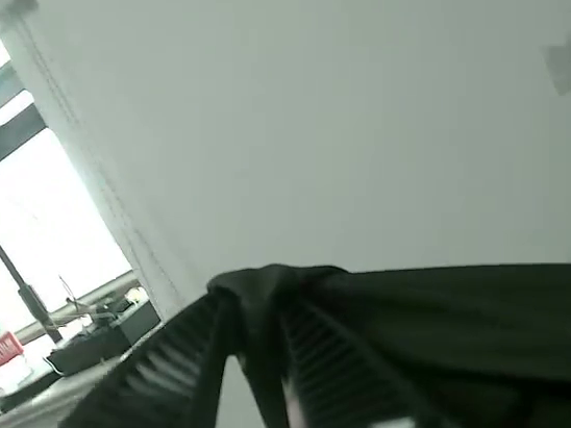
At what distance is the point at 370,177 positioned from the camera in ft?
2.225

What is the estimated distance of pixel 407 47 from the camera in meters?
0.627

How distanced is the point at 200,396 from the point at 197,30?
67.6 cm

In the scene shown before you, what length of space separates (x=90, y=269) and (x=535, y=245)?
91.05 inches

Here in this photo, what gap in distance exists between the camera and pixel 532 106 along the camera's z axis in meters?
0.607

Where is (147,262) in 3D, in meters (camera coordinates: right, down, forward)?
(-0.230, 0.082, 0.782)

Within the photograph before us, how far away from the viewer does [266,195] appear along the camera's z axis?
0.720m

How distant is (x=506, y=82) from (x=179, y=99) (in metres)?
0.457

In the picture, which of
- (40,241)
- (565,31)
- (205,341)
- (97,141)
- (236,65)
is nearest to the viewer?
(205,341)

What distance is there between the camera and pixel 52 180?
2467 millimetres

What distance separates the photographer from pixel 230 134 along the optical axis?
2.329ft

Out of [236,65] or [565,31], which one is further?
[236,65]

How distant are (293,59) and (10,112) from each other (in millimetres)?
2475

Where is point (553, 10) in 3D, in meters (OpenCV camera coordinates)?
(0.326, -0.247, 0.576)

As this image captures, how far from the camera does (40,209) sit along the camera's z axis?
8.231 feet

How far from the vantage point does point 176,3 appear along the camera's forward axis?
68.3 cm

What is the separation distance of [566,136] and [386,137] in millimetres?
224

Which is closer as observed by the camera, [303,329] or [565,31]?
[303,329]

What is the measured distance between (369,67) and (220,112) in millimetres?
226

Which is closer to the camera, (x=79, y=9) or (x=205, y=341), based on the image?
(x=205, y=341)

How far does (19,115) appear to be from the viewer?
8.081 feet

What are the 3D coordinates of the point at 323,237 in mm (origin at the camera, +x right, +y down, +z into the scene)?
(58, 36, 715)

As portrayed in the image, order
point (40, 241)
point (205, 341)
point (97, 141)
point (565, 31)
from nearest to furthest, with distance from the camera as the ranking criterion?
point (205, 341)
point (565, 31)
point (97, 141)
point (40, 241)
